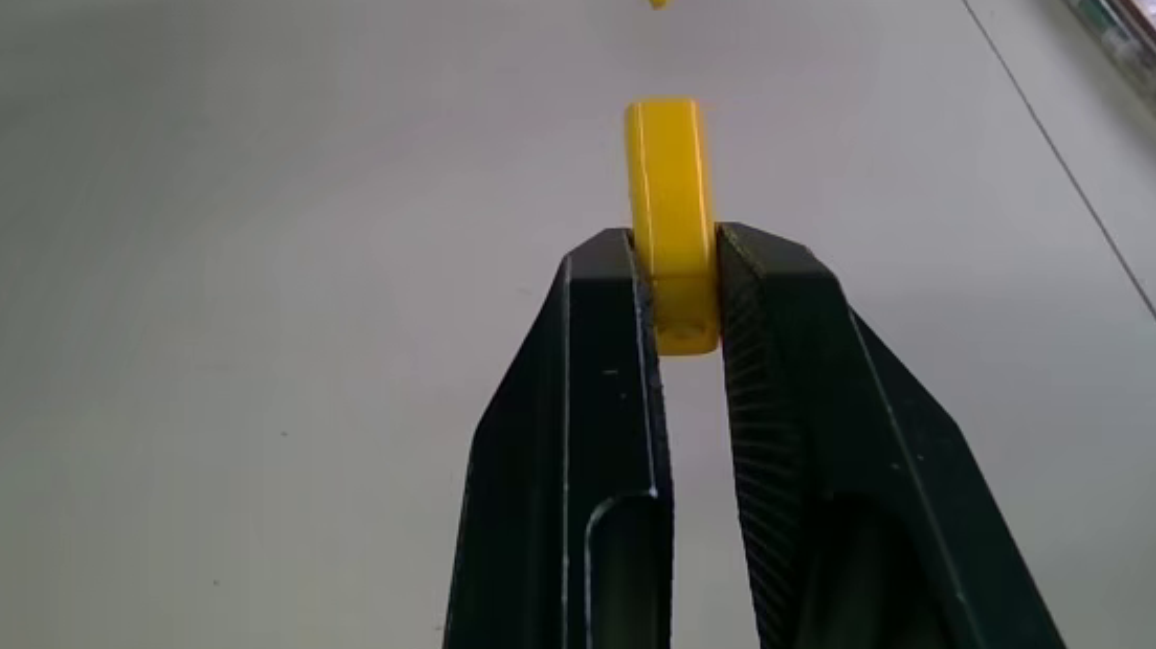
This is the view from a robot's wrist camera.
In the real world, the longest dimension of the yellow cap is about 32 mm.
The yellow cap sits 98 mm from the camera.
